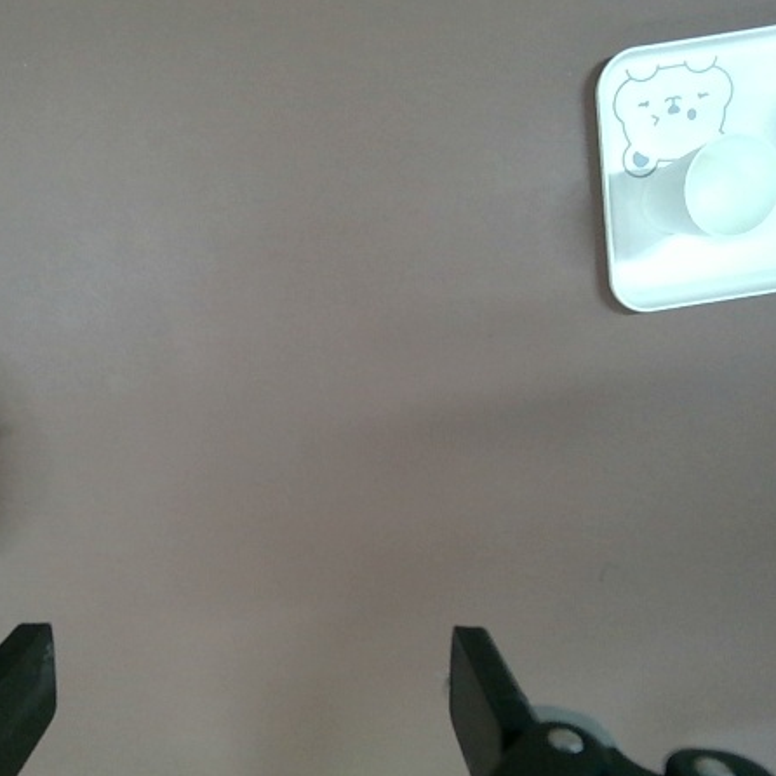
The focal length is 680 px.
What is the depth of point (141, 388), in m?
0.606
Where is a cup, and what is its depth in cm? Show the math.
Location: (729, 183)
Opposite edges: (694, 150), (736, 234)
Apparent size = sqrt((736 - 694)**2 + (234 - 150)**2) = 94 px
True size ~ 7.5 cm
Distance from the camera = focal length * true size / apparent size = 680 * 7.5 / 94 = 54.3 cm
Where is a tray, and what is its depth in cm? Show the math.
Location: (707, 279)
Opposite edges: (718, 36), (737, 298)
Apparent size = sqrt((737 - 718)**2 + (298 - 36)**2) = 263 px
True size ~ 22.3 cm
Distance from the camera = focal length * true size / apparent size = 680 * 22.3 / 263 = 57.7 cm
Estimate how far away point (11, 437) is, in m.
0.612
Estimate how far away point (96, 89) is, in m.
0.564
